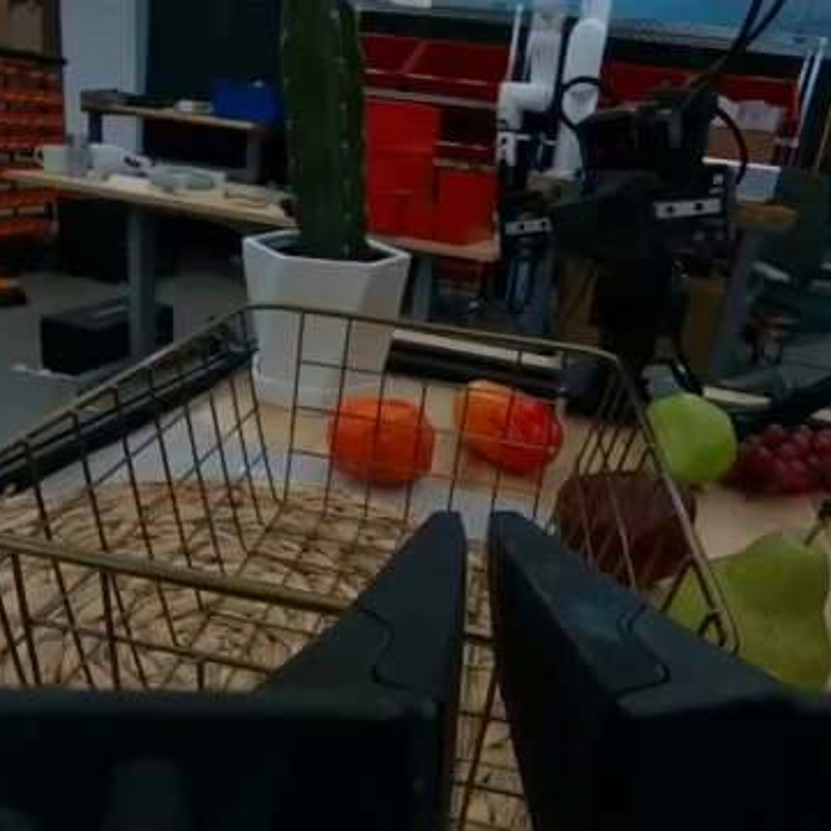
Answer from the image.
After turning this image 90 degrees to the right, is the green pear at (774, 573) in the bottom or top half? bottom
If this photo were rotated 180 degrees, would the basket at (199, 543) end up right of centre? yes
